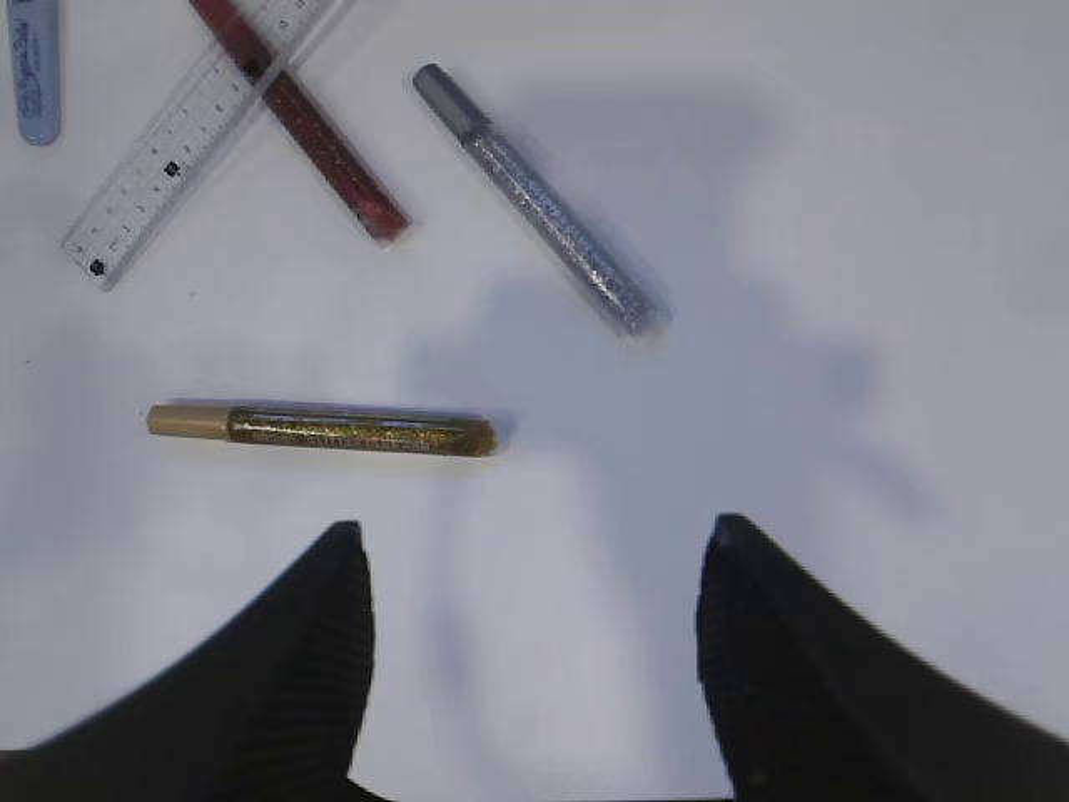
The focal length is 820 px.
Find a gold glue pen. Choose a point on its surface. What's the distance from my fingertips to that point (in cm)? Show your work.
Where the fingertips would meet: pixel (530, 541), depth ~ 12.1 cm
Gold glue pen: pixel (318, 430), depth ~ 29.8 cm
Forward = object depth - fingertip depth = 29.8 - 12.1 = 17.7 cm
Right of the fingertips ~ -7.9 cm
Down from the fingertips ~ -0.3 cm
Distance = sqrt(forward**2 + right**2 + down**2) = sqrt(17.7**2 + (-7.9)**2 + (-0.3)**2) = 19.4 cm
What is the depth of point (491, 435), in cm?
29.3
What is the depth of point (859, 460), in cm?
28.6
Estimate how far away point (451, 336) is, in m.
0.307
